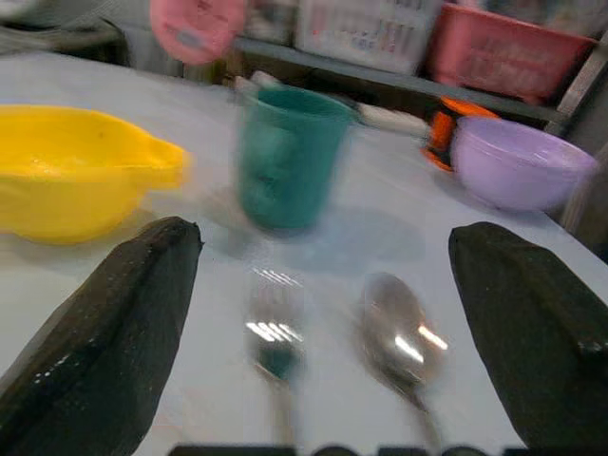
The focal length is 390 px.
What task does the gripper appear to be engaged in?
It appears to be approaching the cutlery on the table, possibly to pick it up.
The fork at [276, 332] or the surface at [313, 196]: which one is farther away from the camera?
surface at [313, 196]
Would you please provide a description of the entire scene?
A white tabletop holds a fork and a spoon lying between two dark gripper fingers, with a yellow container on the left, a dark green cup in the middle and a purple bowl on the right. Behind them, a shelf carries a white basket and a red bin, and a round pink object is visible near the top edge. Much of the image is slightly blurred.
What distance is the spoon at [399, 332] from the camera at in inches? No need to be exact. Digits only.
8
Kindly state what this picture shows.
The picture shows a gripper's view of a white table with cutlery, a green cup and colourful containers, in front of a shelf holding baskets.
